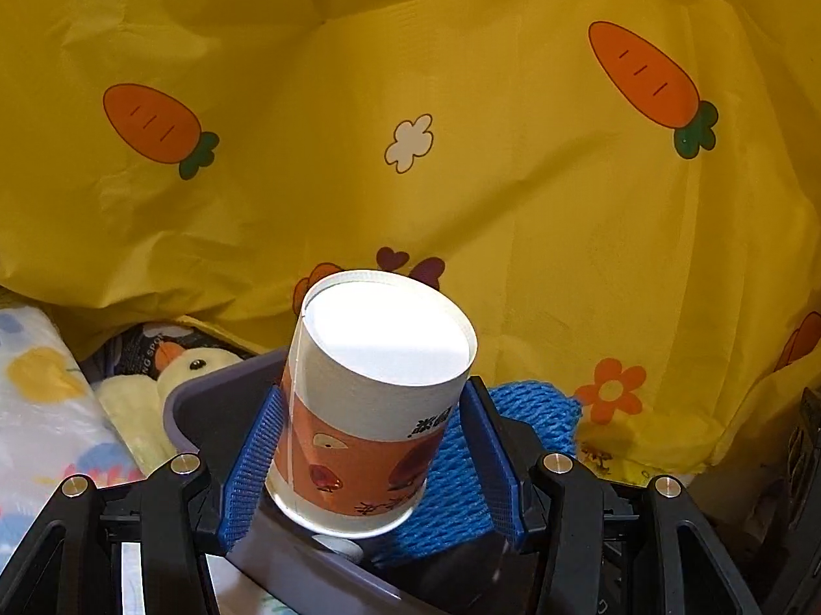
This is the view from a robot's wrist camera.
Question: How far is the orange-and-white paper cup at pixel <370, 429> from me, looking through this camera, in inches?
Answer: 4.0 in or so.

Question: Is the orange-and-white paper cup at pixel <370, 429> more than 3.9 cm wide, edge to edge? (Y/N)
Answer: Y

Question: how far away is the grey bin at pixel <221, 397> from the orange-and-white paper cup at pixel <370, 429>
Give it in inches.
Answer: approx 7.1 in

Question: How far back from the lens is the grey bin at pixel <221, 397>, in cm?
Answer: 24.6 cm from the camera.

